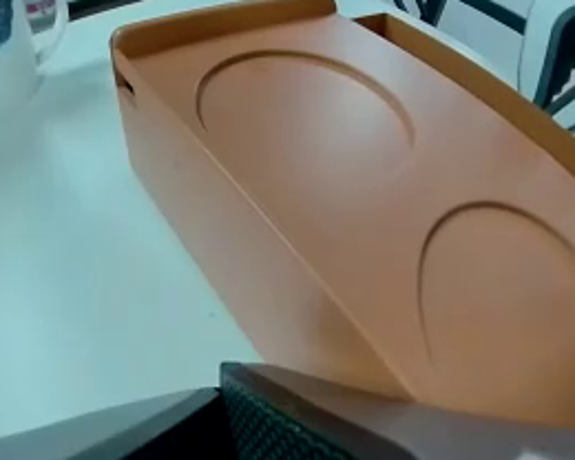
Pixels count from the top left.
the surface at 438,341 observed depth	9.7 centimeters
further back: the surface at 390,390 or the surface at 337,49	the surface at 337,49
camera range to the surface at 144,273	14.6 centimeters
depth to the surface at 100,211	15.8 centimeters
